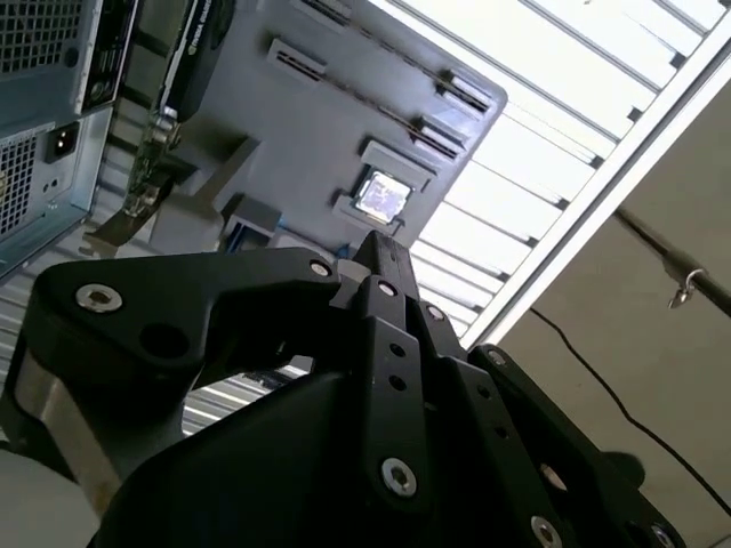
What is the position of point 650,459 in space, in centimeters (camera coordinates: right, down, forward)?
(114.4, 74.6, 178.8)

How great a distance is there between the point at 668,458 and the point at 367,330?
220.4 cm

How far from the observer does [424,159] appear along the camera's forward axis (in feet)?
1.104

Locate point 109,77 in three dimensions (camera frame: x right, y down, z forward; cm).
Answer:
(-16.8, -12.9, 29.4)

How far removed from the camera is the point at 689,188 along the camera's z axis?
1.168m

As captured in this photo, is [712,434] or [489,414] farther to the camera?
[712,434]

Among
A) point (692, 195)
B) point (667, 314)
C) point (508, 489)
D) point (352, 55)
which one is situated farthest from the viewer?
point (667, 314)

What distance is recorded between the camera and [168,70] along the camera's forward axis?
0.240 metres

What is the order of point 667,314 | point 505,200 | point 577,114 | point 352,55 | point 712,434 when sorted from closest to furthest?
point 352,55 < point 577,114 < point 505,200 < point 667,314 < point 712,434

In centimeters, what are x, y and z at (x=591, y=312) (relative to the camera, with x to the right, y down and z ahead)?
(70.7, 12.2, 140.0)

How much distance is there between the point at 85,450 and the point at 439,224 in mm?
332

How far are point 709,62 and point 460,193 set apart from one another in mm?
190

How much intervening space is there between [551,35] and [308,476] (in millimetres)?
331

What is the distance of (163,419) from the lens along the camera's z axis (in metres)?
0.069

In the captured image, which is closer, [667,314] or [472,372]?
[472,372]

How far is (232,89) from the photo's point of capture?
314 mm

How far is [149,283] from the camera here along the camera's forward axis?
78 mm

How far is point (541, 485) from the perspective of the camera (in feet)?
0.238

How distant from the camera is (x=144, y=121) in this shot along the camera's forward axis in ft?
1.096

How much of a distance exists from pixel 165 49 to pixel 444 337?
30.2cm

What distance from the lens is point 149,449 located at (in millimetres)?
63

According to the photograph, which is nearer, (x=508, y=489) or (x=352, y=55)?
(x=508, y=489)

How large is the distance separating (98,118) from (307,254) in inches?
11.25
